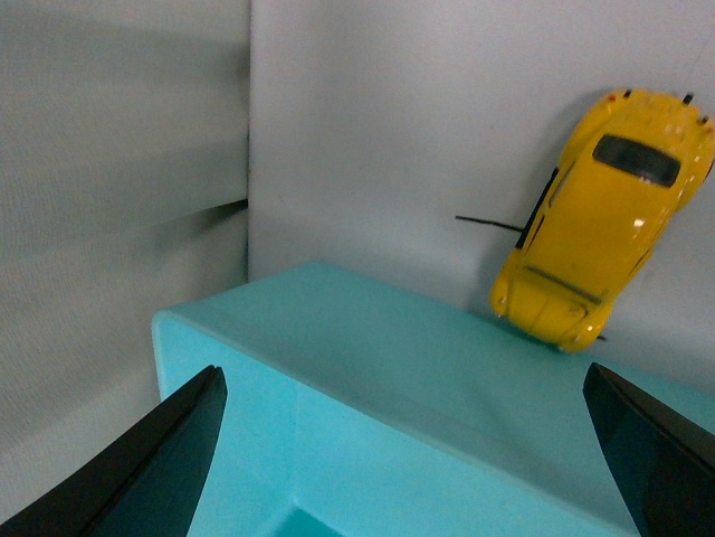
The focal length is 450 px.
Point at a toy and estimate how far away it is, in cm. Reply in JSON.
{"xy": [637, 157], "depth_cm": 14.4}
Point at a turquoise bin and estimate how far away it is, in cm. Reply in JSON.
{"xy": [391, 413], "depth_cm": 13.3}
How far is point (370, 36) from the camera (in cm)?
20.4
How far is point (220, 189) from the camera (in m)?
0.247
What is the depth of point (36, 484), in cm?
19.2
